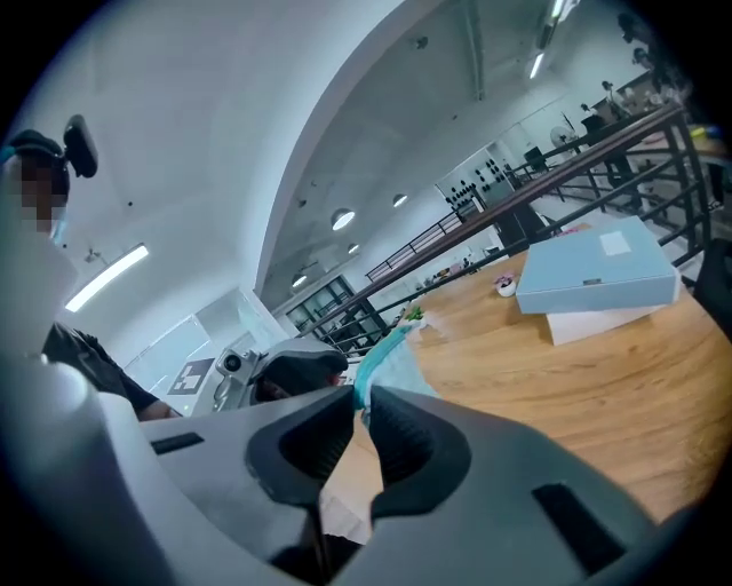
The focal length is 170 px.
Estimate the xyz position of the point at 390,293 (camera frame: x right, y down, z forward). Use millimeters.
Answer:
(903, -232, 6356)

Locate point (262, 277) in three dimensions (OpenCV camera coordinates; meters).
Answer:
(-1.721, -0.371, 2.609)

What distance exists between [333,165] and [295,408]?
4.29 meters

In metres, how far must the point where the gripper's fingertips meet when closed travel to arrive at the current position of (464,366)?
0.41

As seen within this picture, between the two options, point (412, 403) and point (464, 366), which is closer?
point (412, 403)

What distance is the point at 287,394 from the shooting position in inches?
6.48

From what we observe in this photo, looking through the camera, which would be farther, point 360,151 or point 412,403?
point 360,151

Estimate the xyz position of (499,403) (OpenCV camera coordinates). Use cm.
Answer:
(25.7, 20.0, 25.5)

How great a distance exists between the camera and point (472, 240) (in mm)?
5032

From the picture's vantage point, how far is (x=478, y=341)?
43.2 cm

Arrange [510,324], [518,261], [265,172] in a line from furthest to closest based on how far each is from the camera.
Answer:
[265,172] > [518,261] > [510,324]

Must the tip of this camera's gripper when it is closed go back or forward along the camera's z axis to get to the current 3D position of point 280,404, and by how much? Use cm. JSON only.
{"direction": "back", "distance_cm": 3.7}

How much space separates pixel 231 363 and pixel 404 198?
5.74m

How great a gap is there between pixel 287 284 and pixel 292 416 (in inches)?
219.87

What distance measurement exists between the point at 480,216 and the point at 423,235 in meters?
5.85

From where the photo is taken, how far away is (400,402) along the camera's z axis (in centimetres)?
8.2

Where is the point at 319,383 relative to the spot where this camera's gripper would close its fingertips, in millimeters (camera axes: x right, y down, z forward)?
(-40, 32, 55)

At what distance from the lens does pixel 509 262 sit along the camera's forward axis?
62.6cm

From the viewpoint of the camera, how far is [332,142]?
98.59 inches

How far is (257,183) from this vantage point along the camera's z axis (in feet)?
4.32

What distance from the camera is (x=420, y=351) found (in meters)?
0.59

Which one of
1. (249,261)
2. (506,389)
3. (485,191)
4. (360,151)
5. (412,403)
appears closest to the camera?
(412,403)

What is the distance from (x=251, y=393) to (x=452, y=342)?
0.54 metres

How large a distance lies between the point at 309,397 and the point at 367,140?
4.49 metres

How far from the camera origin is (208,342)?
2.16m

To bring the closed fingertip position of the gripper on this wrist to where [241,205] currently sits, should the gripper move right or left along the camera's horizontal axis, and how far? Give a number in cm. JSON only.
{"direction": "left", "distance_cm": 145.9}
